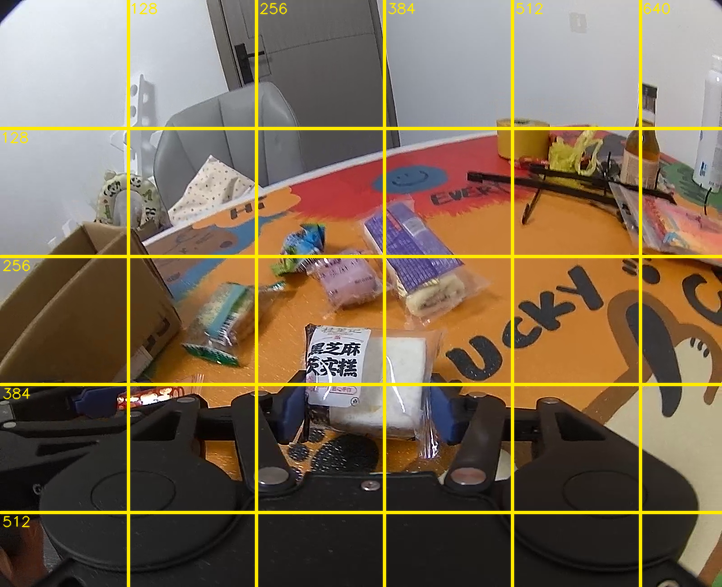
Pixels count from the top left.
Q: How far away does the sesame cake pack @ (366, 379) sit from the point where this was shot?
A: 13.4 cm.
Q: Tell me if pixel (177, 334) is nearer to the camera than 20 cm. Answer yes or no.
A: No.
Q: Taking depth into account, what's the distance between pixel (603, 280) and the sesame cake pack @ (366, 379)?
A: 21.1 cm.
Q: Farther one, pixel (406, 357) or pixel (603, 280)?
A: Pixel (603, 280).
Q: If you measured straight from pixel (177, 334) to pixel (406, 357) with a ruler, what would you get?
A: 21.8 cm.
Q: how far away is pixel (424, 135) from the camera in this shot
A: 155.3 cm.
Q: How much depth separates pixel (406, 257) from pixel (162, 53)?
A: 90.6 cm.
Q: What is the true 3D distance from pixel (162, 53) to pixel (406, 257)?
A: 188.8 cm.
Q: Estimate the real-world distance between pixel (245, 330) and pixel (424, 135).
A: 161.3 cm.
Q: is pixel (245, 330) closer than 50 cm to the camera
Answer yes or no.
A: Yes.
